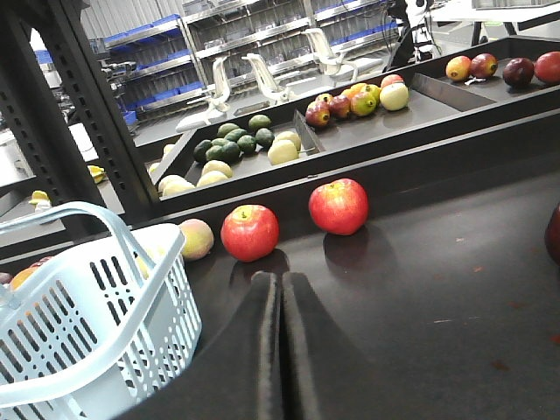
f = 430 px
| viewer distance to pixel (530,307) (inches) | 18.0 |
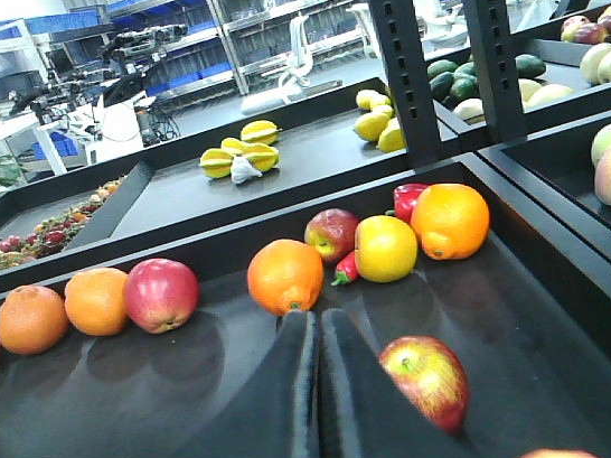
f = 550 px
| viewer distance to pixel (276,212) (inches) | 32.8 |
